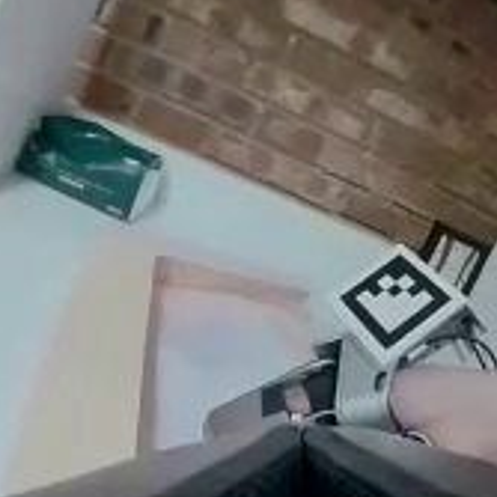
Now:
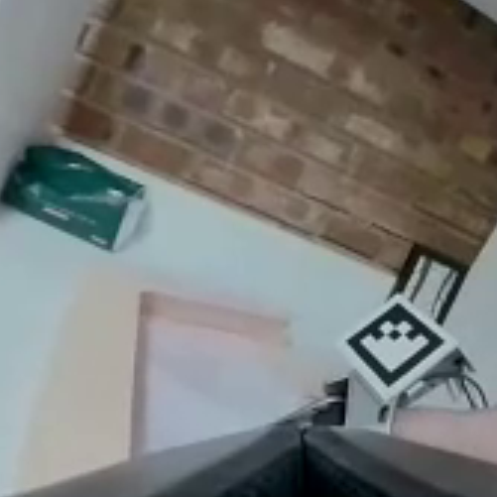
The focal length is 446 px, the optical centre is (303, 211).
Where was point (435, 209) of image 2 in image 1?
[458, 188]
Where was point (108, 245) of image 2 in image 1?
[123, 215]
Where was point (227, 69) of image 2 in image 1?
[247, 41]
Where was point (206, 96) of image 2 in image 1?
[226, 68]
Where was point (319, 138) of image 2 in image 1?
[341, 113]
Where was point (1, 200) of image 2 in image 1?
[16, 169]
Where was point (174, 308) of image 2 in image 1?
[189, 276]
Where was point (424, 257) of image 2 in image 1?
[445, 237]
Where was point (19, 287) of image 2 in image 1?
[31, 252]
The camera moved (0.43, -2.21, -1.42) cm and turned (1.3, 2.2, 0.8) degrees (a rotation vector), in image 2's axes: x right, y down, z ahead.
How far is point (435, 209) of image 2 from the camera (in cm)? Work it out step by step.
Same point in image 1: (458, 188)
Lens distortion: small
Corrected for the turn = (458, 188) rotated by (-1.3, -2.2, -0.8) degrees = (439, 196)
Parallax in y = 196 - 209 = -13 px
Pixels from centre = 196 - 211 = -15 px
Depth = (focal length * move down - pixels from centre * move ahead) / parallax = (446 * (-2.21) - (-15) * (-1.42)) / (-13) = (-985.66 - 21.3) / (-13) = -1006.96 / (-13) = 77.5 cm
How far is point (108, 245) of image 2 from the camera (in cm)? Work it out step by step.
Same point in image 1: (123, 215)
Lens distortion: too large to triangulate
Estimated depth ~ 52.3 cm
